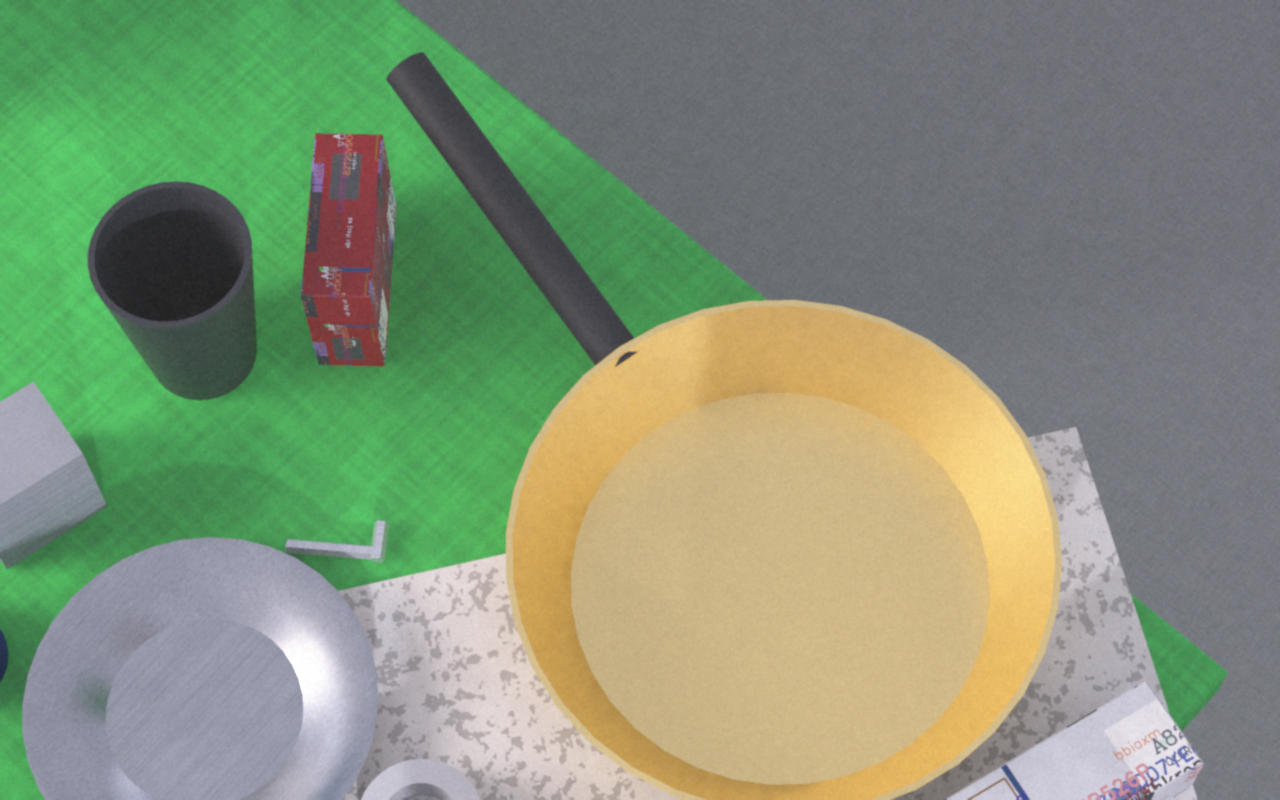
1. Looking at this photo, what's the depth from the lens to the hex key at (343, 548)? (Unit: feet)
Roughly 4.3 ft
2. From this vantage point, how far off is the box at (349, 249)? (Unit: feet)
Roughly 4.2 ft
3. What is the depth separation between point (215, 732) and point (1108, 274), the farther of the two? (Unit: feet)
Roughly 2.5 ft
